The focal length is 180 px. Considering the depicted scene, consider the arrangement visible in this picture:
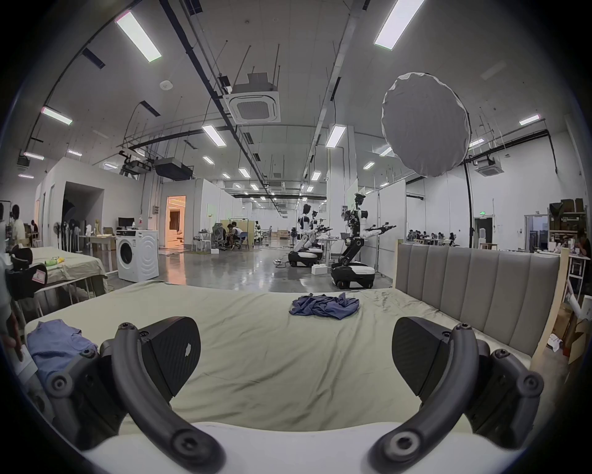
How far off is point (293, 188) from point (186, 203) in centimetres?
530.1

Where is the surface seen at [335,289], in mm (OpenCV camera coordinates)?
(619, 817, 2640)

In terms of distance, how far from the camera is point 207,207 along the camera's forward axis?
7.127 m

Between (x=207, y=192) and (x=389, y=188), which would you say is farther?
(x=207, y=192)

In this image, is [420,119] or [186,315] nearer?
[186,315]

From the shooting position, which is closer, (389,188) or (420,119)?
(420,119)

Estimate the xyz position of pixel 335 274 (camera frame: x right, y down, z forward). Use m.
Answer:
(0.619, 0.583, 2.695)

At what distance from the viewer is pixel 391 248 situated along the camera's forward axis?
2.908 m

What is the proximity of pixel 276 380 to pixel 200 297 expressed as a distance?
75.7cm

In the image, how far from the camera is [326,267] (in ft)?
11.912

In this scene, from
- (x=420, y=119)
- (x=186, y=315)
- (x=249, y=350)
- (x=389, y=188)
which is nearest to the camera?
(x=249, y=350)

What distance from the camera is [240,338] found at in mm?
564

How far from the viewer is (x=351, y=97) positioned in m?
4.283

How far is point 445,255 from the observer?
700 millimetres

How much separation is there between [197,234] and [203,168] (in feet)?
11.978

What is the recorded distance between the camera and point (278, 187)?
8736 millimetres

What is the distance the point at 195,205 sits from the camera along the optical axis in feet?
21.884

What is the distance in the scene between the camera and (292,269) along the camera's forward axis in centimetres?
406.7

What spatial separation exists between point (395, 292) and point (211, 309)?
1158 mm

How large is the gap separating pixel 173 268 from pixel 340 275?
11.812 feet

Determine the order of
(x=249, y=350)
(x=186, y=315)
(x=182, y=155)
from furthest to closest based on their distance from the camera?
(x=182, y=155) → (x=186, y=315) → (x=249, y=350)

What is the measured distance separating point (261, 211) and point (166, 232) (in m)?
4.614

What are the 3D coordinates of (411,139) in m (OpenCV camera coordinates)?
(0.924, -0.783, 1.057)
